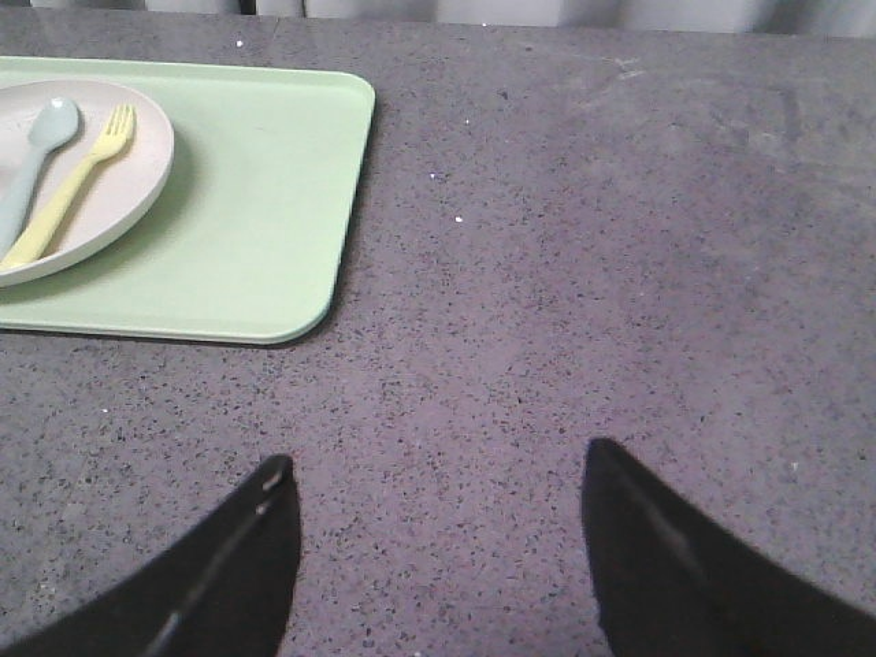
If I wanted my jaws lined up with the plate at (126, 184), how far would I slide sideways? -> Left by 0.214 metres
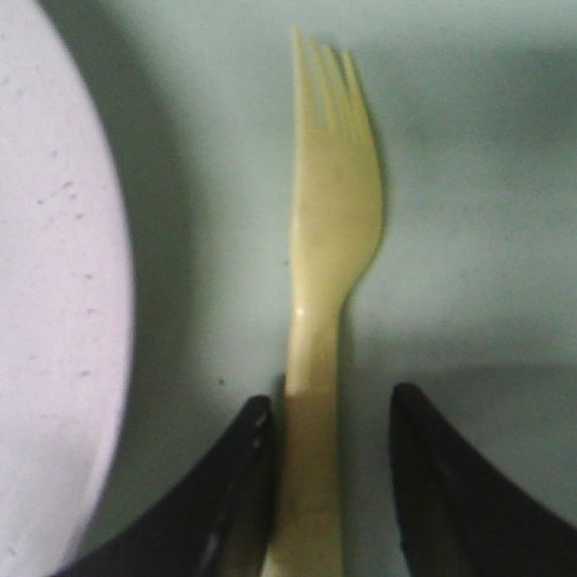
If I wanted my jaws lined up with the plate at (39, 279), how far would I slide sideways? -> Left by 0.066 metres
